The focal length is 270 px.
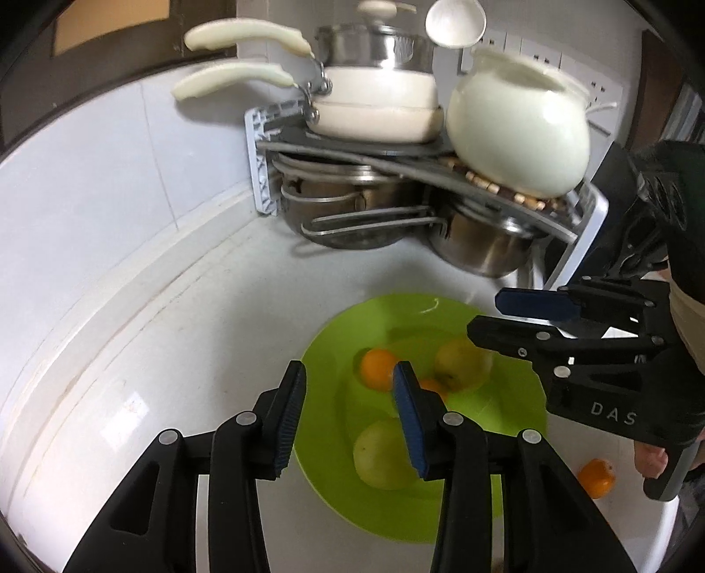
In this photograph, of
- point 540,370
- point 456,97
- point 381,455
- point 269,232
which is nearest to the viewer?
point 540,370

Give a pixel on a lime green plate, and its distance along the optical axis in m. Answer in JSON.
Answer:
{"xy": [335, 423], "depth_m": 0.186}

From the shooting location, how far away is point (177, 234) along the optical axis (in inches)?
11.03

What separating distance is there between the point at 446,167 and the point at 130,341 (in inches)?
15.15

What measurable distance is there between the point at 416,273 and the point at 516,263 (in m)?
0.142

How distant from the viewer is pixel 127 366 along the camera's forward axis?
0.686 ft

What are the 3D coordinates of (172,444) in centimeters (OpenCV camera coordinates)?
(-5.3, 4.3, 6.0)

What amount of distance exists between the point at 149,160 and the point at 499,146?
13.45 inches

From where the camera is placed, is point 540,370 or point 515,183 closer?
point 540,370

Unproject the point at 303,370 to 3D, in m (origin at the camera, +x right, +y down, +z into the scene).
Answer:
(-0.020, 0.030, 0.114)

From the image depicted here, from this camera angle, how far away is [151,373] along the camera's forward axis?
0.686 ft

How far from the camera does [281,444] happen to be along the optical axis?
7.4cm

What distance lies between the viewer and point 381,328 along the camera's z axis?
24.6 centimetres

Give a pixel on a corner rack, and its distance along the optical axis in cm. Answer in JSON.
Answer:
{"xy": [261, 160], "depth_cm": 30.8}

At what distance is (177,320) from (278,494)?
0.207 meters

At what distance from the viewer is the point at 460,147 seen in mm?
209

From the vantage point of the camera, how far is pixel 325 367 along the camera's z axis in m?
0.213

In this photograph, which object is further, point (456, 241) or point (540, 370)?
point (456, 241)

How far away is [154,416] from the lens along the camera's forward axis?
18.1cm

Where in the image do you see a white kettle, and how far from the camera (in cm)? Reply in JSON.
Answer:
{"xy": [516, 128], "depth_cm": 15.3}
